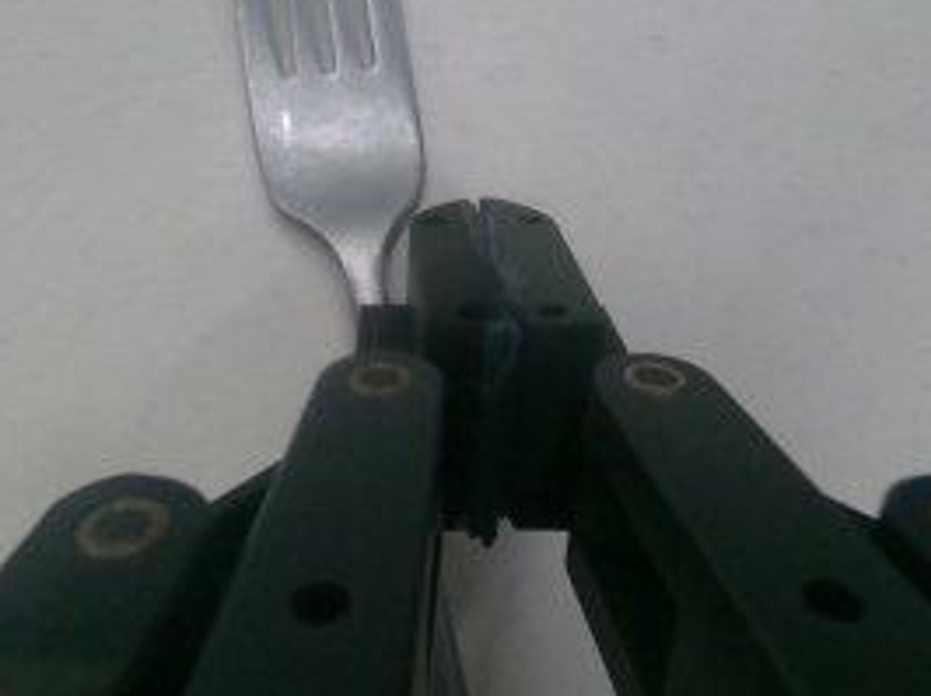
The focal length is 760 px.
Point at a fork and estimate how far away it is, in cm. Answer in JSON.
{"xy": [337, 131], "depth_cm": 11.0}
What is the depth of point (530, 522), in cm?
9.0
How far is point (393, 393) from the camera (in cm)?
7.7
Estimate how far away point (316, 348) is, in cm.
10.9
